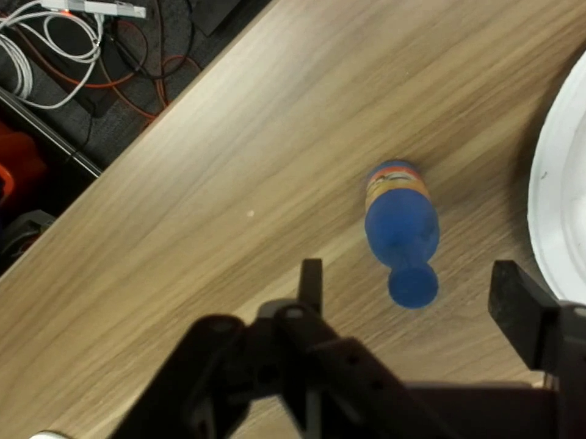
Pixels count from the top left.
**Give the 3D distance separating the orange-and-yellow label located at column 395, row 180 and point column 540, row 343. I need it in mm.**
About 103 millimetres, straight-line.

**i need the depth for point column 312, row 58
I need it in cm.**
It's about 23.2 centimetres away.

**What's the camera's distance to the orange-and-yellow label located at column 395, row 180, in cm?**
I'd estimate 20.8 centimetres.

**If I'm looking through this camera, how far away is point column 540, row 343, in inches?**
Looks like 4.9 inches.

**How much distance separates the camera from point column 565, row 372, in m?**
It's roughly 0.086 metres from the lens.

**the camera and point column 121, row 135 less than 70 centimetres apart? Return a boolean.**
False

